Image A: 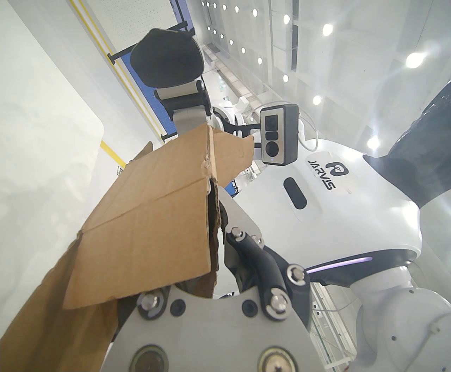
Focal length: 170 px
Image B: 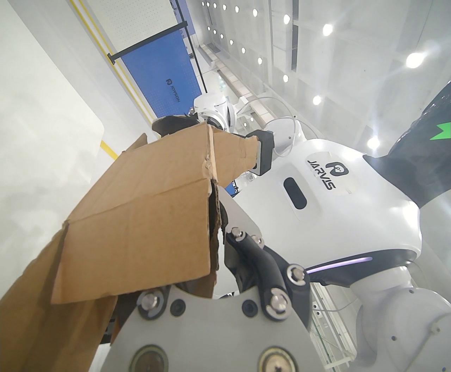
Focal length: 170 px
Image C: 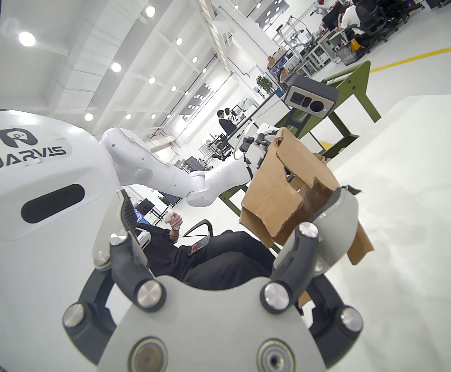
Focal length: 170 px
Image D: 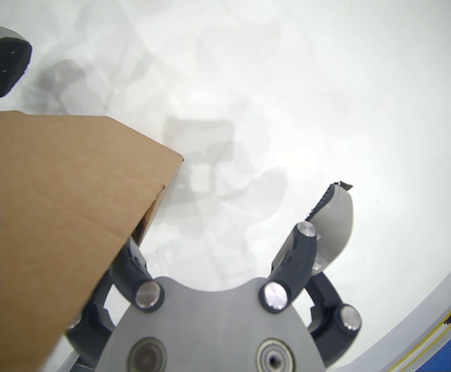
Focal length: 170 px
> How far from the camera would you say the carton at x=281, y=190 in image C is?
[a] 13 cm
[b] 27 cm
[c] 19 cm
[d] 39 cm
[a]
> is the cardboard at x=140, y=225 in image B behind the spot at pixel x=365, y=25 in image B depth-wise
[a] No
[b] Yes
[a]
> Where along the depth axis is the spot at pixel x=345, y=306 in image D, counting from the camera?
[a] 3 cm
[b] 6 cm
[b]
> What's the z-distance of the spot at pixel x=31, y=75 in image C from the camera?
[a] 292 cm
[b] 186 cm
[a]
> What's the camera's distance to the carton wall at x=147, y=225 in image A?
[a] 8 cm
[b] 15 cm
[a]
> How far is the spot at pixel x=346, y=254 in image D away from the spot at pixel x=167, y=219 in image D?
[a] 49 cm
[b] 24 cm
[b]
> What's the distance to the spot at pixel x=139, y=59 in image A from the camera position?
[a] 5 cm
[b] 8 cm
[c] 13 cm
[c]
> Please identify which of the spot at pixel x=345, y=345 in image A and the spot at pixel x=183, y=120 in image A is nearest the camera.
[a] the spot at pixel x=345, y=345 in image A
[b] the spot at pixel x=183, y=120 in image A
[b]
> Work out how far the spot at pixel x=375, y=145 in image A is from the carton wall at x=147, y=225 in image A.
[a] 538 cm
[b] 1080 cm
[a]
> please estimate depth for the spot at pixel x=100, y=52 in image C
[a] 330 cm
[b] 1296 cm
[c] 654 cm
[a]
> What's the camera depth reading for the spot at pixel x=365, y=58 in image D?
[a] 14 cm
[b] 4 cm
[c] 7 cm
[a]
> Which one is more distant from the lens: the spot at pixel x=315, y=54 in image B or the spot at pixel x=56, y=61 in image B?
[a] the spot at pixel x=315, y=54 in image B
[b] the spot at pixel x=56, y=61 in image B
[a]
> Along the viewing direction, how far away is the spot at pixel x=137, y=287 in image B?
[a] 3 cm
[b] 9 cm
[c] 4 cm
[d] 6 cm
[d]
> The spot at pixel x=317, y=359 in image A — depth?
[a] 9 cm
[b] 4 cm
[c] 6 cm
[b]
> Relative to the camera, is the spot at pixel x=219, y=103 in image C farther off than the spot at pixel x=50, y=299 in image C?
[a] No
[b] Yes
[b]
